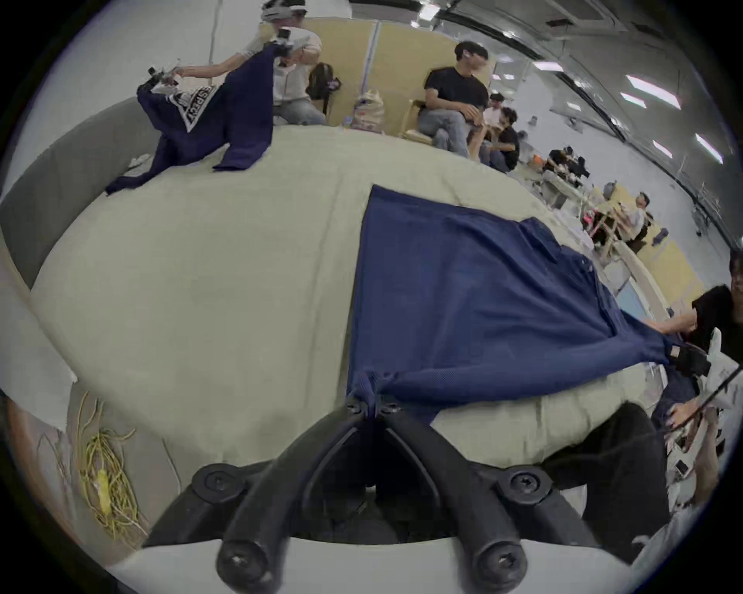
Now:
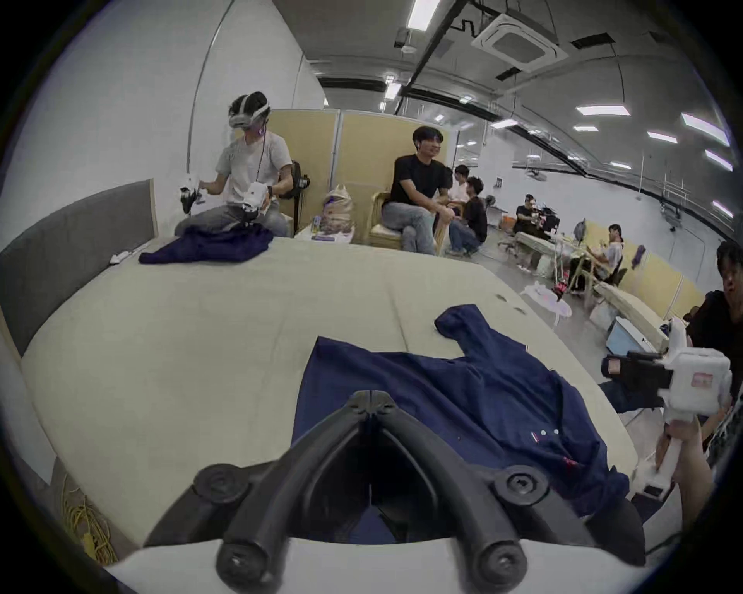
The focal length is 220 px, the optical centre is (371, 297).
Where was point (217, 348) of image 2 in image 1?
[267, 192]
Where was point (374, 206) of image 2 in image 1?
[410, 110]
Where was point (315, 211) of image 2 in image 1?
[346, 112]
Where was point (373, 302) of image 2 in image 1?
[425, 175]
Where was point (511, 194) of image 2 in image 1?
[545, 137]
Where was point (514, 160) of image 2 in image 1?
[553, 104]
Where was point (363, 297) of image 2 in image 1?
[415, 170]
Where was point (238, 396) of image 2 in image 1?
[297, 226]
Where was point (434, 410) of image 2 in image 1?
[503, 260]
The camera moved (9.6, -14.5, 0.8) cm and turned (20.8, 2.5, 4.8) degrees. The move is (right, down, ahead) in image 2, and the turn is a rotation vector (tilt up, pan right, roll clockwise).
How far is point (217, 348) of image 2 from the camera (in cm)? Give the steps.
Match in image 1: (267, 192)
Lens distortion: too large to triangulate
Depth ≈ 36.6 cm
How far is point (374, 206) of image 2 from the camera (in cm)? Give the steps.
Match in image 1: (410, 110)
Lens distortion: too large to triangulate
Depth ≈ 150.2 cm
